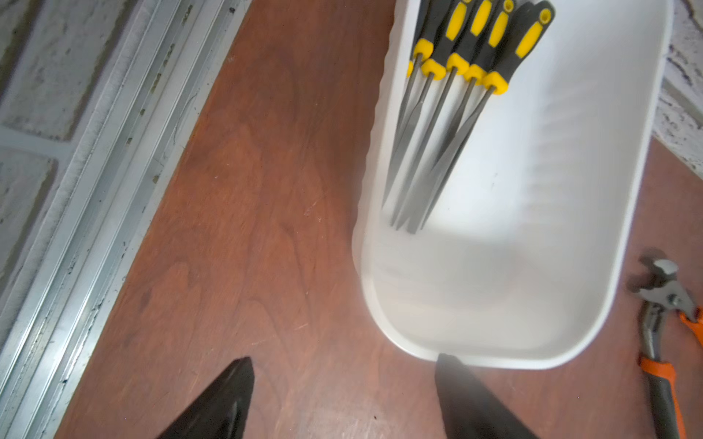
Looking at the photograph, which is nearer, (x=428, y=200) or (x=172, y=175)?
(x=172, y=175)

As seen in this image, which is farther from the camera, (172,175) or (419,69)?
(419,69)

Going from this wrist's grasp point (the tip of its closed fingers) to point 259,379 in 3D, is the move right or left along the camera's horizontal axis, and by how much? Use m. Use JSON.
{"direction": "left", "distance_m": 0.064}

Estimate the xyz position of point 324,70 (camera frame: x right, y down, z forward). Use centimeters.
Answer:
(-1.7, -10.0, 17.3)

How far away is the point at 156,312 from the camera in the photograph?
0.161 meters

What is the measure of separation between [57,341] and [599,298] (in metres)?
0.354

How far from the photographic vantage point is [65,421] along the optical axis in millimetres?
153

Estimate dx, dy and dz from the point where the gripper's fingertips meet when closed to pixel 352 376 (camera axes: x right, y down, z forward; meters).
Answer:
(0.003, 0.063, 0.096)

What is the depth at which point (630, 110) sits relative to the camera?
156 millimetres

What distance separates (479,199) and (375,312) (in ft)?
0.466

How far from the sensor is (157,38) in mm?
168

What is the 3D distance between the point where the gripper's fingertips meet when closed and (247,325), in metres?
0.106

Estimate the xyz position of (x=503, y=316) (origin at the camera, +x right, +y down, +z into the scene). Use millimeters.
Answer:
(120, 69, 191)

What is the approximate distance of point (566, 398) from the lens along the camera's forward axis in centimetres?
24.4

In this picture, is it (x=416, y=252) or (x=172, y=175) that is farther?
(x=416, y=252)

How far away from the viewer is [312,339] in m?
0.183

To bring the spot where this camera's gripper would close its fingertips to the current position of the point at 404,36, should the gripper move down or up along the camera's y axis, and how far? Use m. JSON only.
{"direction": "up", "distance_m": 0.129}

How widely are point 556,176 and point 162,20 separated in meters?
0.308

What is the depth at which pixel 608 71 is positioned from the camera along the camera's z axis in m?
0.172

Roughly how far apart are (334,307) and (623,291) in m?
0.300

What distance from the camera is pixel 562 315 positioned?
161mm

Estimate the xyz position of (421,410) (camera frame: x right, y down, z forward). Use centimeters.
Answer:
(6.2, 14.9, 20.6)

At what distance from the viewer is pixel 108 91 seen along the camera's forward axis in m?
0.169

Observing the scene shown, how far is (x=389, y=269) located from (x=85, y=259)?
21.9cm
